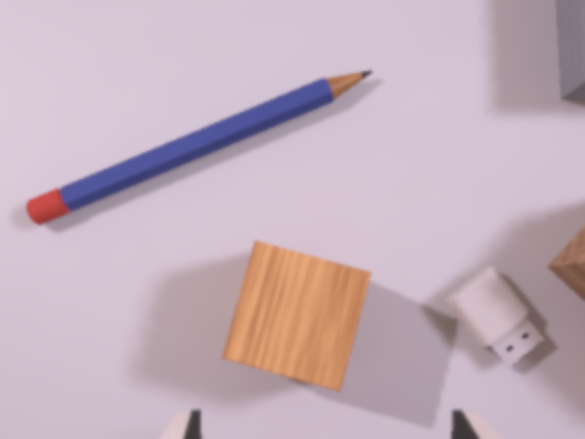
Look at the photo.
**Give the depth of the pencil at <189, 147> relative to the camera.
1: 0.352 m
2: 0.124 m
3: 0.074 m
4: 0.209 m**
4

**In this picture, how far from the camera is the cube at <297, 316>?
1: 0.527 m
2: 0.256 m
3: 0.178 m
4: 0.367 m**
3

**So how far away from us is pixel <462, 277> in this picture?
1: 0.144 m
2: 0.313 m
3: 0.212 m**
3

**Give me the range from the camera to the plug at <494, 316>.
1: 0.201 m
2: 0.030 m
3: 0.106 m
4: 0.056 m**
1

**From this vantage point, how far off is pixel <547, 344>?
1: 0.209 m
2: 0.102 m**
1

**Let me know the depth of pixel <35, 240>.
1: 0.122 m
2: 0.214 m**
2

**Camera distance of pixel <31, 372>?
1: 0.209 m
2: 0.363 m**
1

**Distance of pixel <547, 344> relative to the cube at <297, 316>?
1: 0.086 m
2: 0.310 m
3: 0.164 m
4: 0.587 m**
1

